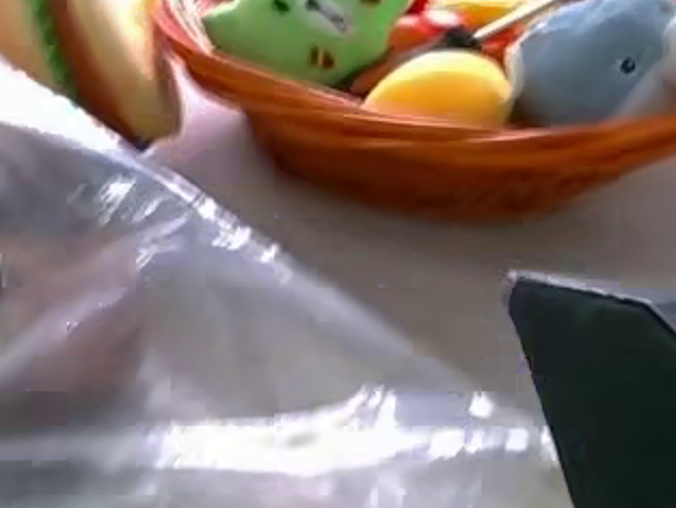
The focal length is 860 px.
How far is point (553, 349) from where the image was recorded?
0.334ft

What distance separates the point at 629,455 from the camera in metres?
0.087

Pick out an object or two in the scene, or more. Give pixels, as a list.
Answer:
- bag (163,362)

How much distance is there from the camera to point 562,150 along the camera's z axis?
0.311 metres

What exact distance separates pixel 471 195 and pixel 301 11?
11.2cm

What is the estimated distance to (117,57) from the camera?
324 millimetres

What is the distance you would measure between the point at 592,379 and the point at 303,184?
267 mm

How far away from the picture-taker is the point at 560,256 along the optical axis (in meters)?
0.323

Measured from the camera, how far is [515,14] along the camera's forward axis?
396 mm

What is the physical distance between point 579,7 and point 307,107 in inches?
4.46

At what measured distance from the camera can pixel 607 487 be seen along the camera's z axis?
9.1cm

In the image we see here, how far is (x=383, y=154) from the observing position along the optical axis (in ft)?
1.045

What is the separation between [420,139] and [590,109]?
71mm

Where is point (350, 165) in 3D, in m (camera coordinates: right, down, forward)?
(0.004, -0.034, 0.333)

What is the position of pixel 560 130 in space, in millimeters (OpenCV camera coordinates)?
(75, -43, 310)
